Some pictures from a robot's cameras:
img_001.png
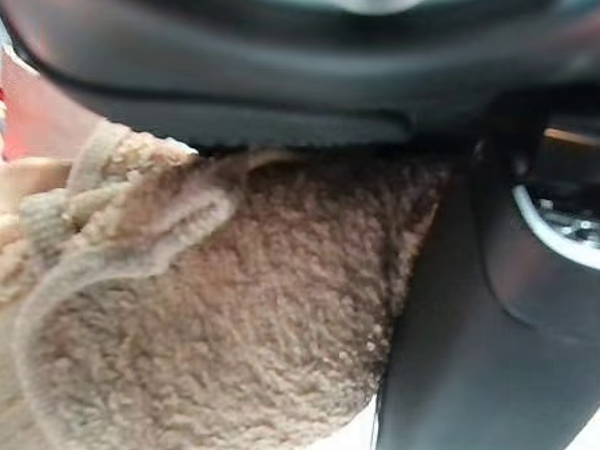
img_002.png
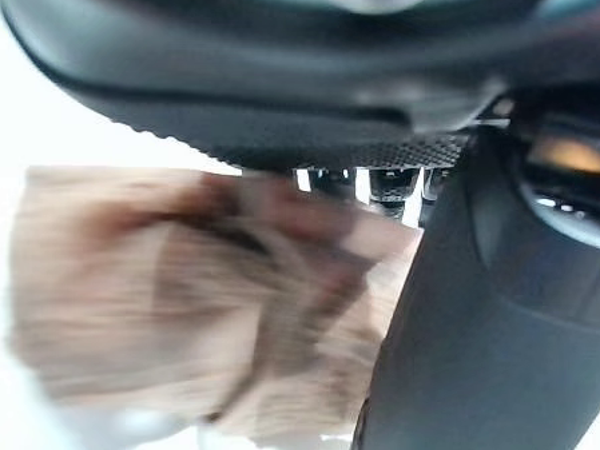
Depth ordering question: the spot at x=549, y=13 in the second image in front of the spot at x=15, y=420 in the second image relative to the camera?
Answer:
yes
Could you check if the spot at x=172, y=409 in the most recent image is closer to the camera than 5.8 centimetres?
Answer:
no
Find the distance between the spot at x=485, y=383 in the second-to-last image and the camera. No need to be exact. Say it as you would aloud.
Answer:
six centimetres
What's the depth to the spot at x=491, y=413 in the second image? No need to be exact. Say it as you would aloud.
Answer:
six centimetres
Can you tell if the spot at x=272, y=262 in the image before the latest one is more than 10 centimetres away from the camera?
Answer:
no
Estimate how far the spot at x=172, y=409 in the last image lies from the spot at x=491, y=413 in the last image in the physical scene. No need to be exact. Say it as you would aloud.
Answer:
ten centimetres
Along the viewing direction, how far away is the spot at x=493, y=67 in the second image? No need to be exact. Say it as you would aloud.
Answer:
five centimetres
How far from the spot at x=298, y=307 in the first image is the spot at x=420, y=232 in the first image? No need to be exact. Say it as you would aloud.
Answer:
three centimetres
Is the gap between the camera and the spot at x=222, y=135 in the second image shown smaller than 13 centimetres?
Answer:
yes
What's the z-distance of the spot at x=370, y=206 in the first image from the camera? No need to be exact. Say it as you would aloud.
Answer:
eight centimetres
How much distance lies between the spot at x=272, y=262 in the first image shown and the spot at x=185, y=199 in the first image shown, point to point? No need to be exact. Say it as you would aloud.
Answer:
two centimetres
